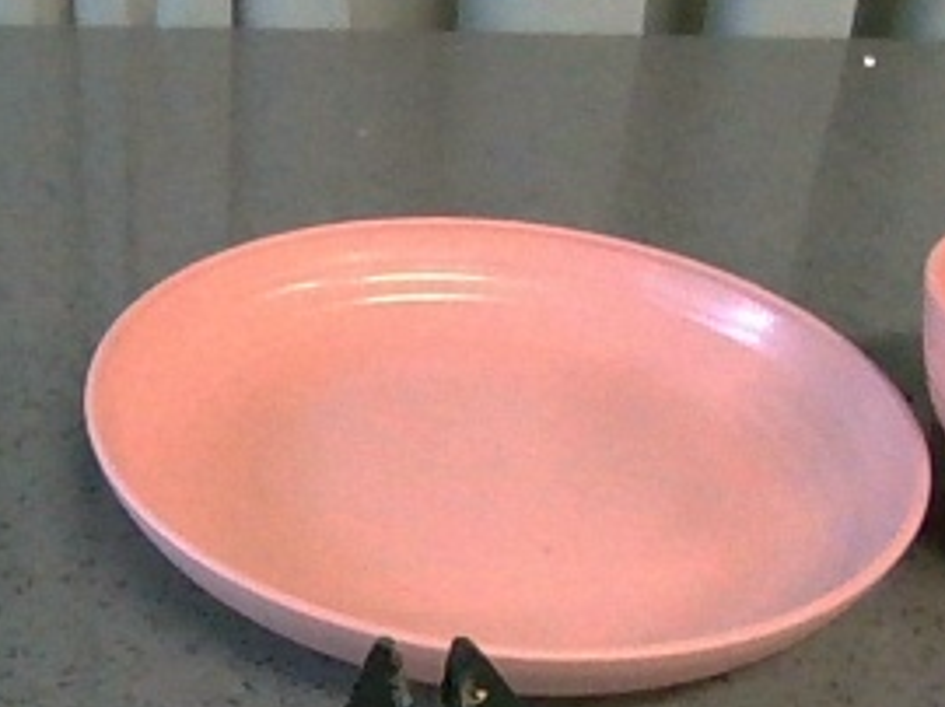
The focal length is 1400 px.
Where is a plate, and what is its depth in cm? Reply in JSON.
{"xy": [512, 428], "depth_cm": 36.2}
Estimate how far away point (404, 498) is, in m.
0.34
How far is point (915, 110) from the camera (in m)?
0.62
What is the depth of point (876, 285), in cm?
46.0
